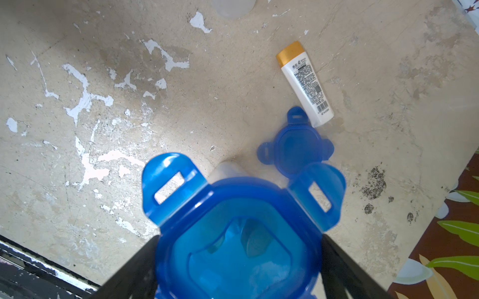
[request] How far does the small toothpaste tube at column 293, row 59 extend at its longest? Answer in centimeters.
[reply] 11.7 cm
